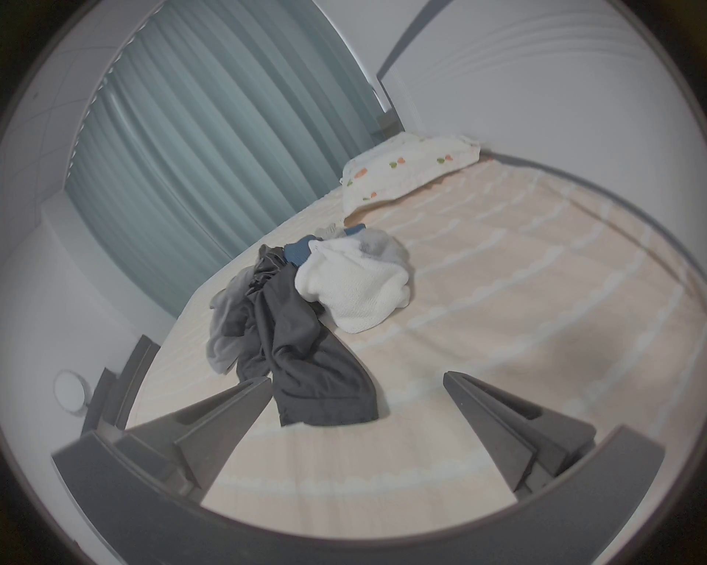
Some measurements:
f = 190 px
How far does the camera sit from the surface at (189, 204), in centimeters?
123.6 centimeters.
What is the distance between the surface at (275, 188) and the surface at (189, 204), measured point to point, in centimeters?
81.2 centimeters.
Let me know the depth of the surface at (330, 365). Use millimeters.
226 millimeters.
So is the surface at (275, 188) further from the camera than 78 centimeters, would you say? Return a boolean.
True
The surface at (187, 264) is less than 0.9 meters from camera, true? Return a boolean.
False
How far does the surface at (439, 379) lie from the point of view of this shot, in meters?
0.163 meters.
